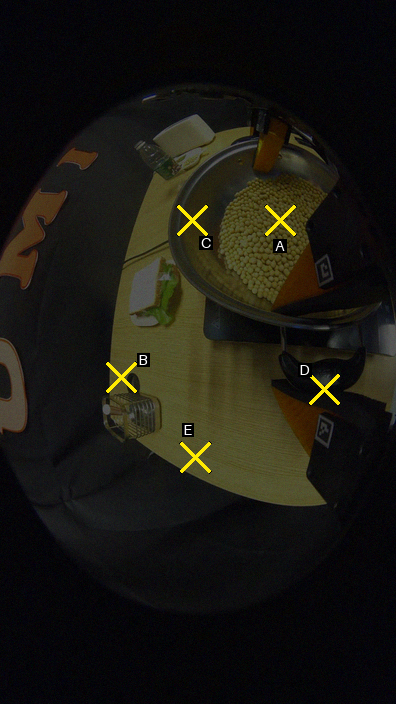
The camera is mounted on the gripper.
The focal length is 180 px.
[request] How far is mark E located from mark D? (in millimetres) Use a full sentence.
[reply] The Euclidean distance from mark E to mark D measures 329 millimeters.
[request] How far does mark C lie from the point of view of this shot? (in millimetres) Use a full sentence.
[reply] The camera depth at mark C is 162 millimeters.
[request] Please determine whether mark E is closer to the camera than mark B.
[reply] Yep.
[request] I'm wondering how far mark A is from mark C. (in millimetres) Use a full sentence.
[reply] The actual distance between mark C and mark A is close to 116 millimeters.
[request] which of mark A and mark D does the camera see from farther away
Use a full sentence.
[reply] Of mark A and mark D, the camera is farther from mark A.
